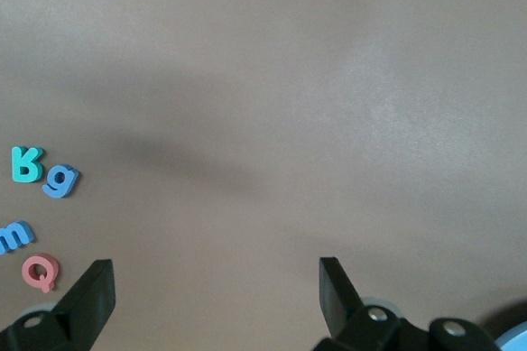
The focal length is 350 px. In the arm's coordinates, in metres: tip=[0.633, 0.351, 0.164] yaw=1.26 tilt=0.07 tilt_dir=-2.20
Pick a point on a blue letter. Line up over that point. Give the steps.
Blue letter: pixel (62, 175)
Going straight down, the gripper lands at: (238, 182)
Offset right in the image ≈ -0.171 m
Offset up in the image ≈ 0.008 m
Image right, in the arm's axes = (cos(yaw), sin(yaw)) = (cos(1.26), sin(1.26)) = (0.306, 0.952)
Image up, in the arm's axes = (-sin(yaw), cos(yaw)) = (-0.952, 0.306)
Move = offset right × image right + offset up × image up = -0.171 × (0.306, 0.952) + 0.008 × (-0.952, 0.306) = (-0.060, -0.160) m
Goal = tip + move = (0.633, 0.351) + (-0.060, -0.160) = (0.573, 0.191) m
Length of the move = √((-0.060)² + (-0.160)²) = 0.171 m
Already lined up (within 0.02 m)? 0.171 ≥ 0.02, so no
